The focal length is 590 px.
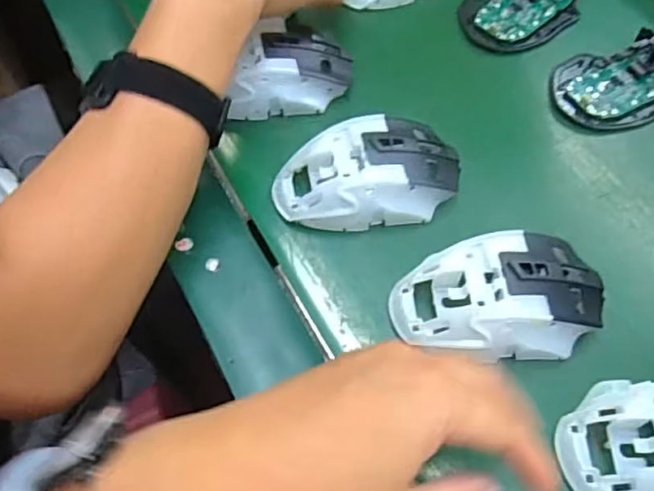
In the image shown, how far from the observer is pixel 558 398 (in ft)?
1.03

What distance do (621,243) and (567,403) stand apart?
0.348 ft

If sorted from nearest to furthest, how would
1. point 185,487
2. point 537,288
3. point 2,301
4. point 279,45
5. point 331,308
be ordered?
point 185,487 < point 2,301 < point 537,288 < point 331,308 < point 279,45

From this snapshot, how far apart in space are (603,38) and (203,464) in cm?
42.7

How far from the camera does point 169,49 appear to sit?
307 millimetres

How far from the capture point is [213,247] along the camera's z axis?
35.0 centimetres

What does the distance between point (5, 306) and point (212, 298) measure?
0.342ft

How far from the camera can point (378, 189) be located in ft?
1.12

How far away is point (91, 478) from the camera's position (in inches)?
7.26

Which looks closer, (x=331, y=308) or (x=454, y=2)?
(x=331, y=308)

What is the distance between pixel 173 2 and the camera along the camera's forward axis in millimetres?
312

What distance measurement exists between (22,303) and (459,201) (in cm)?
24.4

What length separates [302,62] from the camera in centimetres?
39.2

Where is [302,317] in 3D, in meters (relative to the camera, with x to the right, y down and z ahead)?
(-0.013, 0.040, 0.330)

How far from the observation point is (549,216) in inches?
14.12

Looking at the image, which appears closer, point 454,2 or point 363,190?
point 363,190

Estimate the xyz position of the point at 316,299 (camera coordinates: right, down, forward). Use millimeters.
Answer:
(-6, 30, 337)

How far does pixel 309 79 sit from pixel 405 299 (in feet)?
0.55

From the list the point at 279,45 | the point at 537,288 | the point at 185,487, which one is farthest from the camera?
the point at 279,45

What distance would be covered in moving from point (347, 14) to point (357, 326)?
268mm

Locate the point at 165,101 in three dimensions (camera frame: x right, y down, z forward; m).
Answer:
(-0.083, -0.075, 0.304)

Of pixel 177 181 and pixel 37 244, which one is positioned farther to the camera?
pixel 177 181

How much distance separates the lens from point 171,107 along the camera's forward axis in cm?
30.5
